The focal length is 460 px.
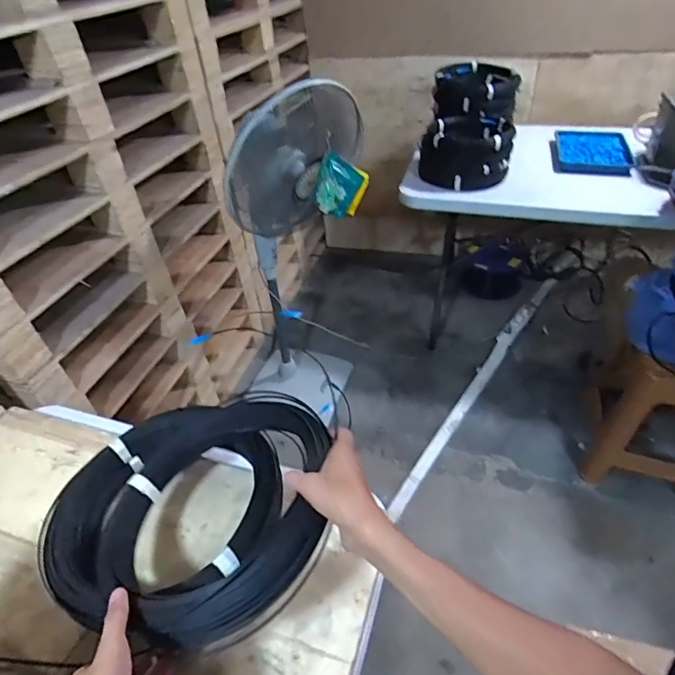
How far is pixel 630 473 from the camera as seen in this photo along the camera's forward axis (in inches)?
57.73

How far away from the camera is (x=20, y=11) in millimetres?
954

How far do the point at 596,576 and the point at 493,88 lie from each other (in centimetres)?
167.6

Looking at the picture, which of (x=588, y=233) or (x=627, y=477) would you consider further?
(x=588, y=233)

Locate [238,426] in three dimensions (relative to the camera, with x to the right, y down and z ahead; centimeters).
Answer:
(-14.4, 12.9, 66.5)

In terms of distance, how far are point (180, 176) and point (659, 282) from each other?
1.51 meters

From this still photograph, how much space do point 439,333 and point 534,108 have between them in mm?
1171

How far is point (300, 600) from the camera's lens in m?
0.59

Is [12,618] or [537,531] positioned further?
[537,531]

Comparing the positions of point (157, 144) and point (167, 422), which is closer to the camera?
point (167, 422)

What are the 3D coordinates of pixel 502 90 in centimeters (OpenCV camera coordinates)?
(62.3, -93.2, 173.2)

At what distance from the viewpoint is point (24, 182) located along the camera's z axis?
101.8cm

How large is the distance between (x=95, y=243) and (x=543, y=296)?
75.35 inches

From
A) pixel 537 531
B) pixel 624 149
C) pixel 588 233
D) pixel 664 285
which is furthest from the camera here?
pixel 588 233

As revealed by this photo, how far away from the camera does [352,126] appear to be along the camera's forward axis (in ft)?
4.29

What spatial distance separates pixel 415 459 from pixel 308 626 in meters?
1.15

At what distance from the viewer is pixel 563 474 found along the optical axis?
5.285 ft

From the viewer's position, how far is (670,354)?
1.24m

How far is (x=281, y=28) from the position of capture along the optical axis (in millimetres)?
2449

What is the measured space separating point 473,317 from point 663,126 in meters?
0.96

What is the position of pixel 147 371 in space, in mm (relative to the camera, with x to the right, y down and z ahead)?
(-590, 106, 1424)

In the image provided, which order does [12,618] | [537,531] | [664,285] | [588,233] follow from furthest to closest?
[588,233] > [537,531] > [664,285] > [12,618]

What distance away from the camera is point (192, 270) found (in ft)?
5.30
